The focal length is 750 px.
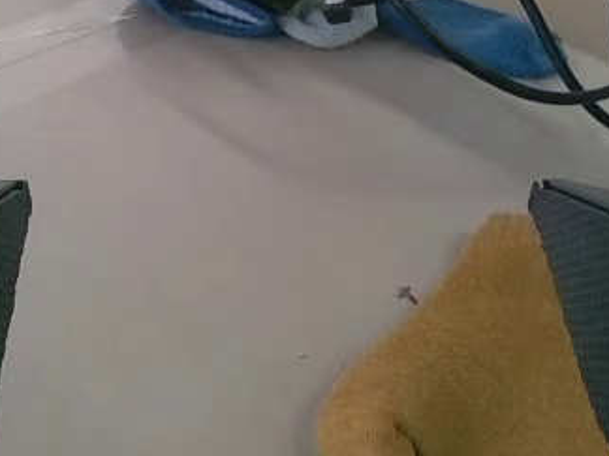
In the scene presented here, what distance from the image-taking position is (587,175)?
1.207 ft

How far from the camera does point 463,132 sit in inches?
14.70

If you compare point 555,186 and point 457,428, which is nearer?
point 555,186

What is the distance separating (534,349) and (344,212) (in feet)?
0.291

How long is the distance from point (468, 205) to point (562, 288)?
0.756 ft

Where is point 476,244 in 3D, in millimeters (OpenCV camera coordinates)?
(63, 6, 287)

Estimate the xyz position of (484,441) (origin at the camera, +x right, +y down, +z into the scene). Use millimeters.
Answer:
(50, 60, 223)

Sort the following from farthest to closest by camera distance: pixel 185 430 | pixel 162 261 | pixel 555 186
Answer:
1. pixel 162 261
2. pixel 185 430
3. pixel 555 186

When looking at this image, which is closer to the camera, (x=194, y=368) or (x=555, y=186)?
(x=555, y=186)

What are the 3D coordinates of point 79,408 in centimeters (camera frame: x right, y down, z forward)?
(-6.4, 5.1, 21.0)

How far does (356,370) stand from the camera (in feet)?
0.740

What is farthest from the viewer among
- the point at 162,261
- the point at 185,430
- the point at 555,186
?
the point at 162,261

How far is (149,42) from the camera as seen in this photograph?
37.3cm

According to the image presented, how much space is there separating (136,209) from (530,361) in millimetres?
146

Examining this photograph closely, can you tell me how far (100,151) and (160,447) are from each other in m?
0.137

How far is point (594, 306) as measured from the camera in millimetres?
94

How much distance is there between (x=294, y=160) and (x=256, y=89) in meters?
0.058

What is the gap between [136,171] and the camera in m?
0.294

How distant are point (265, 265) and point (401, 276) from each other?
51mm

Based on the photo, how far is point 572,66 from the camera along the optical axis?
1.494 feet

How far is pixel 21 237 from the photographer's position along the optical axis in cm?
9.9

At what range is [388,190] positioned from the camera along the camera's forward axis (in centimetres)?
32.3
